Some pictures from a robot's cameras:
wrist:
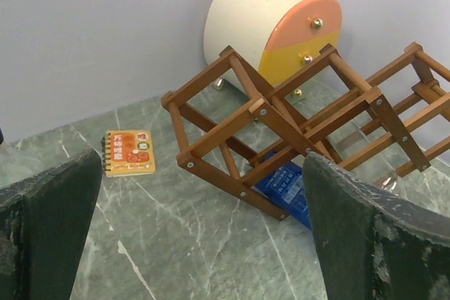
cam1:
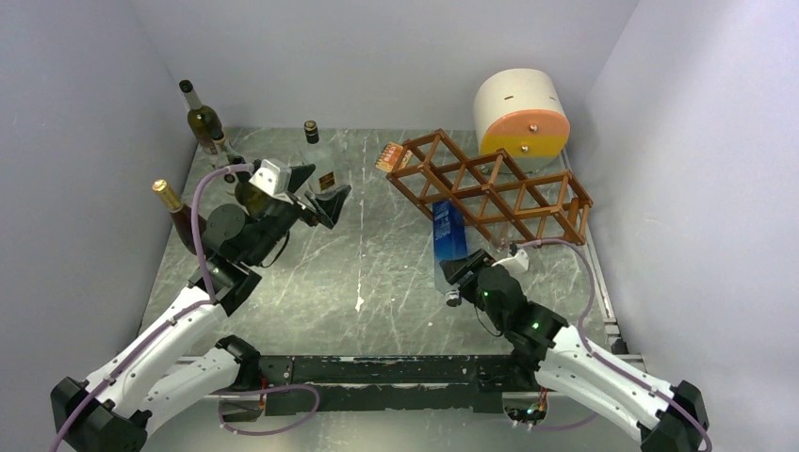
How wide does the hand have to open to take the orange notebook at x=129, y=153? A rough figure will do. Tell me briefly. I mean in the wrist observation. About 0.08 m across.
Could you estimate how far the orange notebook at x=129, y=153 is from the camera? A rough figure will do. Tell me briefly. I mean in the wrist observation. Roughly 0.61 m from the viewpoint.
